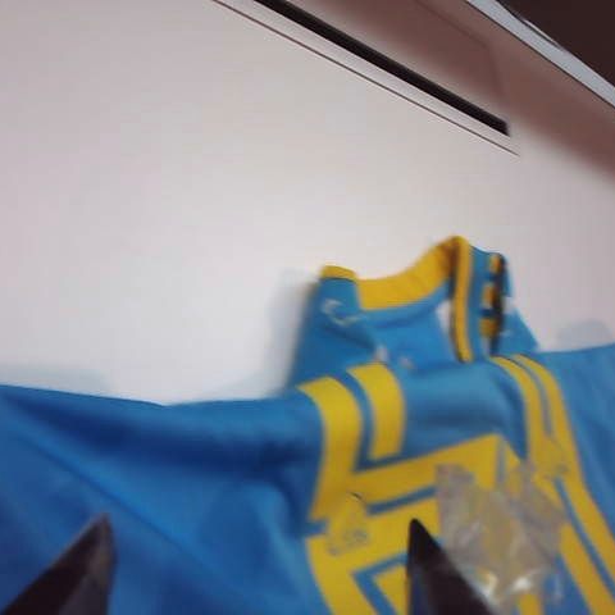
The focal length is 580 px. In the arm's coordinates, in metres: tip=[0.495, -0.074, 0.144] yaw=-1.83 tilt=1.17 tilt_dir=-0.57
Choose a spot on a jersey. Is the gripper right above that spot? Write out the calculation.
Jersey: pixel (434, 314)
Where the gripper would land: (68, 595)
Error right in the picture ≈ 0.154 m
Error up in the picture ≈ 0.146 m
Picture right, in the arm's axes = (cos(yaw), sin(yaw)) = (cos(-1.83), sin(-1.83)) = (-0.256, -0.967)
Picture up, in the arm's axes = (-sin(yaw), cos(yaw)) = (0.967, -0.256)
Move = error right * picture right + error up * picture up = 0.154 * (-0.256, -0.967) + 0.146 * (0.967, -0.256) = (0.102, -0.186) m
Target = tip + move = (0.495, -0.074) + (0.102, -0.186) = (0.597, -0.260) m
Length of the move = sqrt(0.102^2 + (-0.186)^2) = 0.212 m
Lined up (within 0.02 m)? 0.212 >= 0.02, so no
